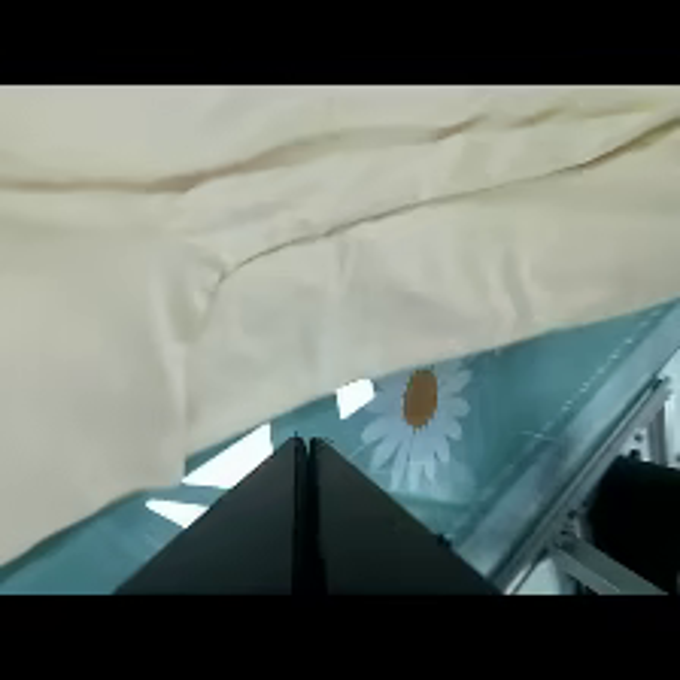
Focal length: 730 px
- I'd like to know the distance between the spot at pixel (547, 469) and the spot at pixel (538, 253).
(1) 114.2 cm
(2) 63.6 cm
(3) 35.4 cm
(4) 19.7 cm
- 4
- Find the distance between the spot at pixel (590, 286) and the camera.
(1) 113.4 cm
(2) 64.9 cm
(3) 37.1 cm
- 2
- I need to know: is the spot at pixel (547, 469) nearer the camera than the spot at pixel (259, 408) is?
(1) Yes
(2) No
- 2
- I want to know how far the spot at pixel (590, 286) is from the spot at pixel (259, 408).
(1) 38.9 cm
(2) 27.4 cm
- 1
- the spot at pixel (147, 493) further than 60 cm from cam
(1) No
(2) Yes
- 1
